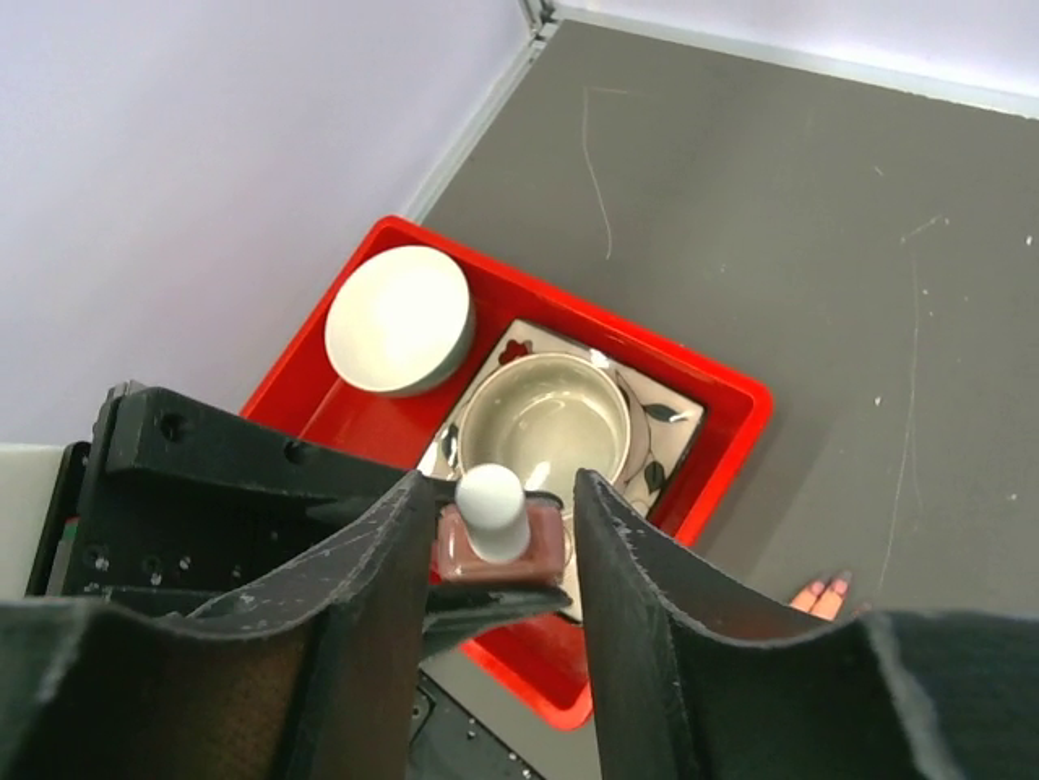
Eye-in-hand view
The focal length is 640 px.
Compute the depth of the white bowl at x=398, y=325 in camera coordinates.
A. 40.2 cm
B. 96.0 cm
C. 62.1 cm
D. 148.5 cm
C.
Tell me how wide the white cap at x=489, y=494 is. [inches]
0.6 in
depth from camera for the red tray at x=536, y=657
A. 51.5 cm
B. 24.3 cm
A.
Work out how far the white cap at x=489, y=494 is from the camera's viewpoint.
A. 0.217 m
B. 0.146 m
B.
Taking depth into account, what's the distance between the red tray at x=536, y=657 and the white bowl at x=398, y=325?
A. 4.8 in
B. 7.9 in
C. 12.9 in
C.
